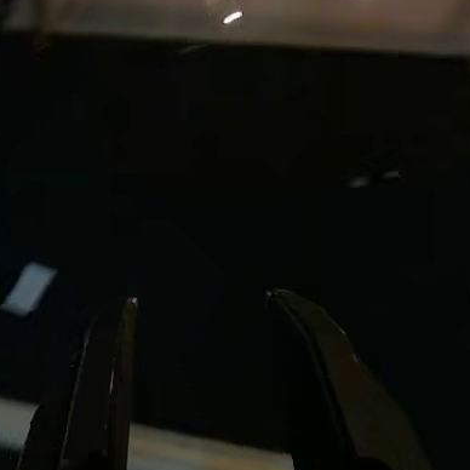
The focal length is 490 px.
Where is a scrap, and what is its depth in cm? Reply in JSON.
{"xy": [28, 288], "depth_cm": 84.8}
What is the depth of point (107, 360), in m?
0.080
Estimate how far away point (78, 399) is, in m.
0.074
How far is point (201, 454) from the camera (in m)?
0.689
